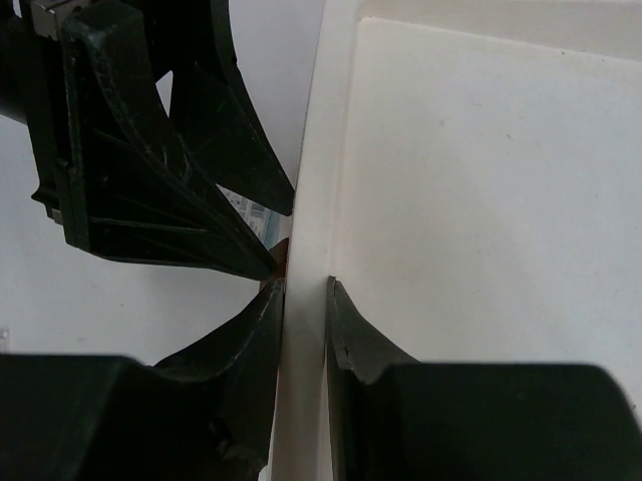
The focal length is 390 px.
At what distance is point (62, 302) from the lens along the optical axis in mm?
360

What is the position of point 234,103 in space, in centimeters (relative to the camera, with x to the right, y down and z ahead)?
(-4.1, -6.8, 18.5)

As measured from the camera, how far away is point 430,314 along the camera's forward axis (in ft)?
0.521

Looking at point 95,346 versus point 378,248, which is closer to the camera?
point 378,248

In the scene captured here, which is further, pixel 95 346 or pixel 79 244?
pixel 95 346

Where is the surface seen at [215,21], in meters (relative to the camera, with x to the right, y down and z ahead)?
(-0.045, -0.095, 0.165)

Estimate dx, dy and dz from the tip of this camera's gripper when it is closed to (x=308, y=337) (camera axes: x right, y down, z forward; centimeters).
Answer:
(0.2, 1.4, -1.6)

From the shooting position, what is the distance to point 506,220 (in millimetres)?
171

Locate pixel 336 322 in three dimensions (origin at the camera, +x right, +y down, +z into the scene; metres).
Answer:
(0.004, 0.020, 0.101)

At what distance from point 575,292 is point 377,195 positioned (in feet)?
0.300

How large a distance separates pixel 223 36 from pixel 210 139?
0.050 m

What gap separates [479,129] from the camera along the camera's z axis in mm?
183

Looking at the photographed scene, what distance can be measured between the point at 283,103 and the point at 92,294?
0.279 meters

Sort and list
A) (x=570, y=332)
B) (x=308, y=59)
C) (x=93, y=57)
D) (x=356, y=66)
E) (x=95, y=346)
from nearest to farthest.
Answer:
(x=93, y=57) → (x=570, y=332) → (x=356, y=66) → (x=95, y=346) → (x=308, y=59)

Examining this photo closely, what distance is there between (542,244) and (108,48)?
6.83 inches

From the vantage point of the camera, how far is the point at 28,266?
0.365 meters

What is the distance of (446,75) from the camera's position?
0.624 ft

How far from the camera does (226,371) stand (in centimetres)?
6.6

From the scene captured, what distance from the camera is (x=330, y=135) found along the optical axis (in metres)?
0.160

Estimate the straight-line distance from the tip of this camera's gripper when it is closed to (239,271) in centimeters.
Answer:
4.9

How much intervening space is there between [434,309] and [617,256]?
8.3cm

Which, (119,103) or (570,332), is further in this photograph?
(570,332)

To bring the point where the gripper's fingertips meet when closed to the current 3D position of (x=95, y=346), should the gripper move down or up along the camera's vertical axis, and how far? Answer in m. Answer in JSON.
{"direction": "down", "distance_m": 0.074}

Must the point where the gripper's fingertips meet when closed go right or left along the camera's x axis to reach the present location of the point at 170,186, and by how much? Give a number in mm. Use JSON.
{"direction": "left", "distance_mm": 52}

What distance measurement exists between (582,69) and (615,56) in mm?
21

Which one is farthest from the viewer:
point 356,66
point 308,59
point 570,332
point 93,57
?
point 308,59

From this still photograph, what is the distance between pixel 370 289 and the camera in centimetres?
16.2
